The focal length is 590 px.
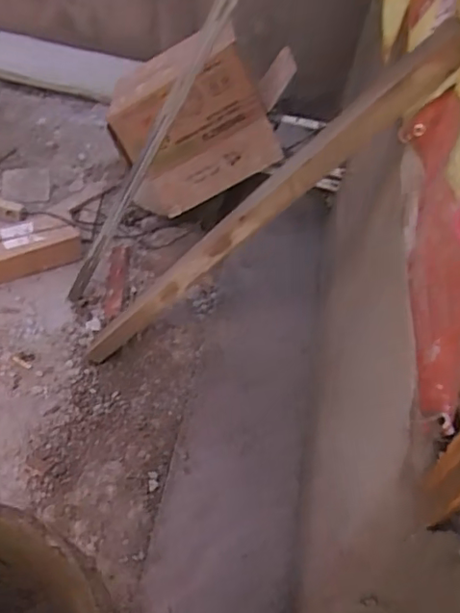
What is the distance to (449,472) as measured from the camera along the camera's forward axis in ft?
1.84

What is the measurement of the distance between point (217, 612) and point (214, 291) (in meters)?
0.85

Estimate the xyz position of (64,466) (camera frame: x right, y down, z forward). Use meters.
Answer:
(-0.391, 0.379, 1.348)

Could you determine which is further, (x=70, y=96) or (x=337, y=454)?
(x=70, y=96)

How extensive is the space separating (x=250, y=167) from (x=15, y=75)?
1.15 m

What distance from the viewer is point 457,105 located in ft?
2.66

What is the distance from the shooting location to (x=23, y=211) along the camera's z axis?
188.6 centimetres

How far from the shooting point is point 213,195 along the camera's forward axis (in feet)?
5.84

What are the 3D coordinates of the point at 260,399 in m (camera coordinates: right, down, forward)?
(0.073, 0.229, 1.429)

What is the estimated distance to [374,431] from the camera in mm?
1227

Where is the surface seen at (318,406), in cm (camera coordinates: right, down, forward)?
(20.4, 23.5, 137.5)

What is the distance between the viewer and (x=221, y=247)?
118.0 cm

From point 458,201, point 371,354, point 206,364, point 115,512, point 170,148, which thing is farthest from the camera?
point 170,148

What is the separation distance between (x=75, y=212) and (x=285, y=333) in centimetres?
83.0

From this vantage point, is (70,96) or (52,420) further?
(70,96)

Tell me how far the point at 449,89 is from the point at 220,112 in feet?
2.93

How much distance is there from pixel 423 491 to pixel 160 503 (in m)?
0.74

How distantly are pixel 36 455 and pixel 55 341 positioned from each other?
0.35m

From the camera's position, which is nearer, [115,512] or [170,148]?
[115,512]

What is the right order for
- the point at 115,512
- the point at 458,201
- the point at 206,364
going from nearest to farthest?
the point at 458,201, the point at 115,512, the point at 206,364

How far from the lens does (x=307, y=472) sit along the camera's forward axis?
1.27m

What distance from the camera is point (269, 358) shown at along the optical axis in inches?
59.48

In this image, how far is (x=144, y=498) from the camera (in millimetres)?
1234
